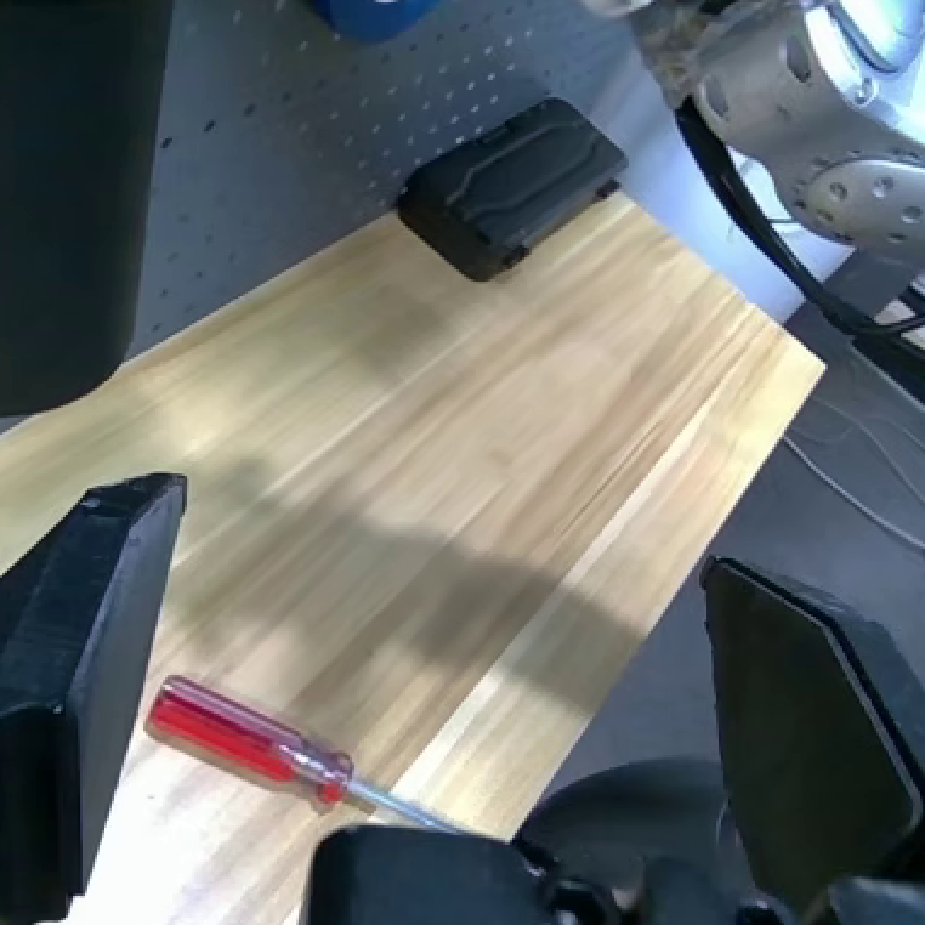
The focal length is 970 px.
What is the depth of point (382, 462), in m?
0.512
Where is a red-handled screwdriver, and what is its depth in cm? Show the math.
Pixel: (193, 714)
Endpoints: (157, 700), (418, 806)
Apparent size = sqrt((418 - 157)^2 + (806 - 700)^2) = 282 px
Actual size ≈ 11.9 cm
Depth = focal length * actual size / apparent size = 970 * 11.9 / 282 = 40.9 cm
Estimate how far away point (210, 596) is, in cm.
43.9
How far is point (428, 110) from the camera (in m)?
0.538
